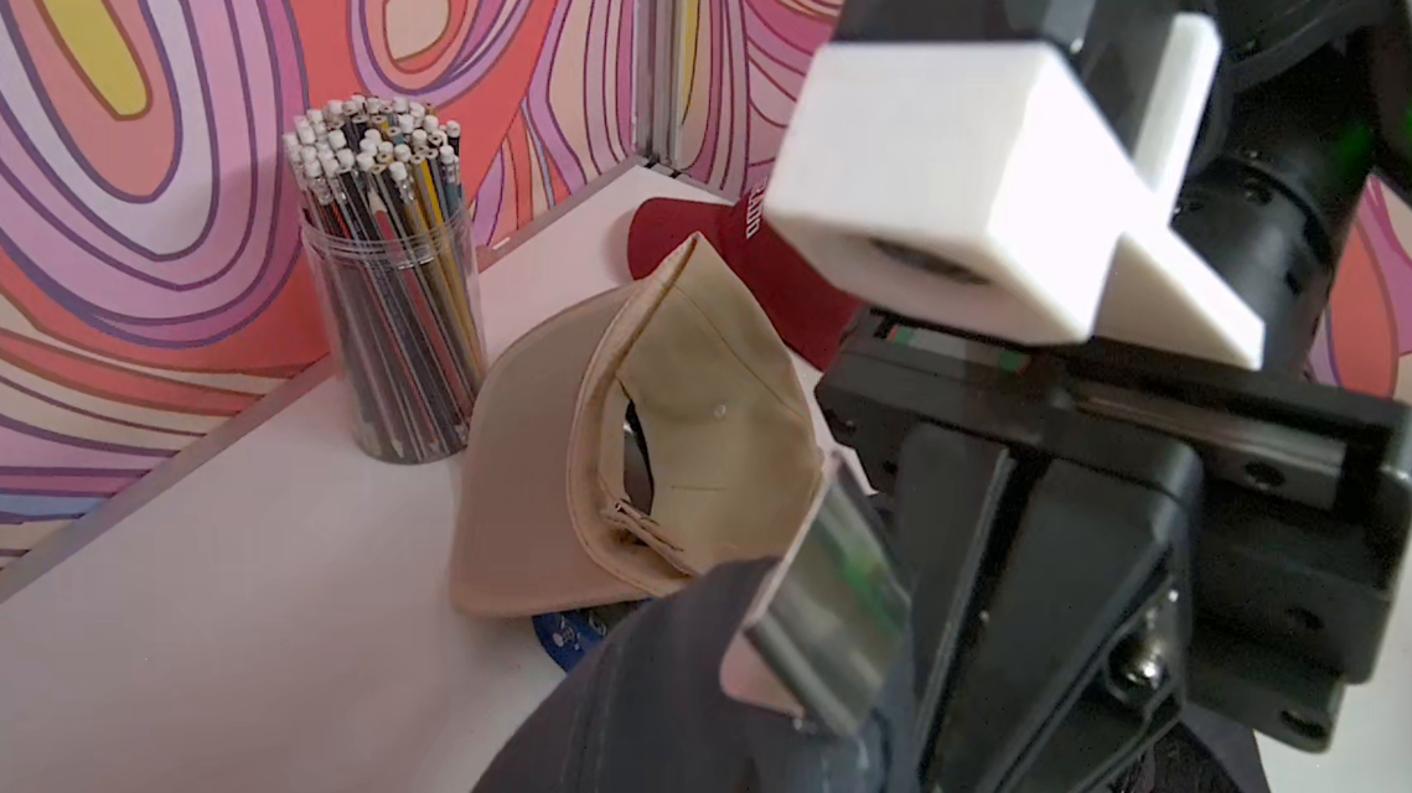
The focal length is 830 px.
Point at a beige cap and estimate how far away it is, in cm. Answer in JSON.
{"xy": [672, 346], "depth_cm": 48.8}
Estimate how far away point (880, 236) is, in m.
0.086
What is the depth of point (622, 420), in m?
0.472
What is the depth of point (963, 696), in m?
0.126
